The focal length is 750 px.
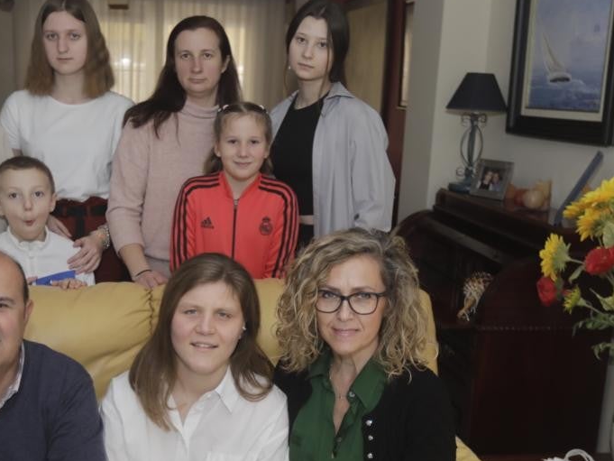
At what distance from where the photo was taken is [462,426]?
261 cm

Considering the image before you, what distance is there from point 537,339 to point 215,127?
127cm

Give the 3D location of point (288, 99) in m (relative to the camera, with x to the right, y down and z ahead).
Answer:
(-0.06, -0.43, 2.47)

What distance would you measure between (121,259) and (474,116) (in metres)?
1.81

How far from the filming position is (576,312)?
255 centimetres

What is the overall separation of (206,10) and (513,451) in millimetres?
4939

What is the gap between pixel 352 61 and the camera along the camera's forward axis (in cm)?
575

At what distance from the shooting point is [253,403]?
4.90ft

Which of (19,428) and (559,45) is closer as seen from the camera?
(19,428)

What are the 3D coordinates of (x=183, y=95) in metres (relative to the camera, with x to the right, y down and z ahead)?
(-0.38, -0.42, 2.30)

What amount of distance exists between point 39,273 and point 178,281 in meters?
0.82

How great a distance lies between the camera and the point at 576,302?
2.22m

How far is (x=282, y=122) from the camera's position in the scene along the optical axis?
242 cm

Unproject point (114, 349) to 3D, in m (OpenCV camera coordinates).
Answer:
(-0.48, 0.29, 1.82)

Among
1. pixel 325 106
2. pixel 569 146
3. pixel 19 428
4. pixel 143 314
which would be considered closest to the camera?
pixel 19 428

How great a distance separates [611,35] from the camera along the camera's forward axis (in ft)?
8.72

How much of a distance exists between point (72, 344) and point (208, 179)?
2.05 feet

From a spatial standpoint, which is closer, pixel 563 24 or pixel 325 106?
pixel 325 106

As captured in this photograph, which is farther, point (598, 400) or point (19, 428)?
point (598, 400)

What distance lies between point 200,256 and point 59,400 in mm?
395

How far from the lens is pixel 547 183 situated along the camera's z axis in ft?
9.78

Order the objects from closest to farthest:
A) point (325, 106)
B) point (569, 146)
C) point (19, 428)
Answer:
1. point (19, 428)
2. point (325, 106)
3. point (569, 146)

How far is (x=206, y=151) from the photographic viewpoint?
2292mm
